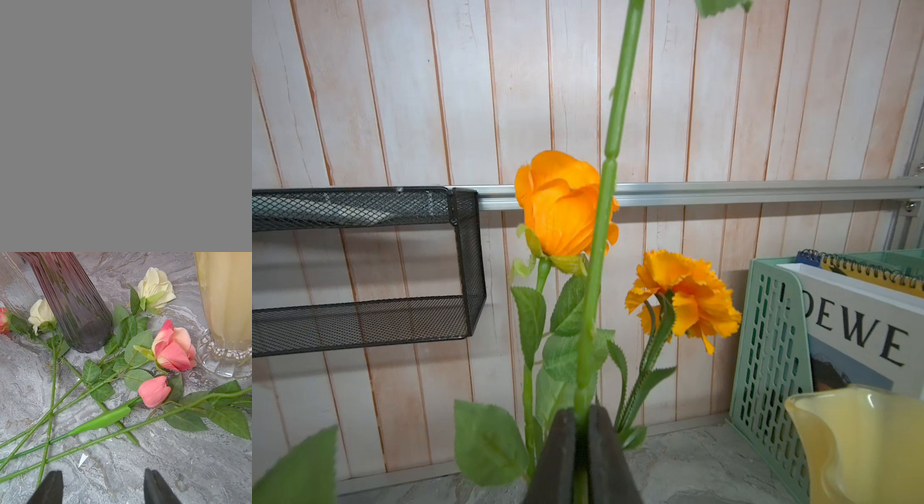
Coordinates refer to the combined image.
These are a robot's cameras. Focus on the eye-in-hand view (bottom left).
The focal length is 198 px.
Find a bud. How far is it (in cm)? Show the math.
Location: (154, 391)
Opposite edges: (141, 397), (169, 387)
Size in the image = √((169 - 141)² + (397 - 387)²) = 30 px
Physical size ≈ 4.1 cm
Depth = focal length · physical size / size in the image = 198 · 4.1 / 30 = 27.1 cm
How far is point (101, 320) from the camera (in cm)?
34.2
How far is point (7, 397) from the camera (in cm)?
41.4
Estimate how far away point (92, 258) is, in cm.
59.9
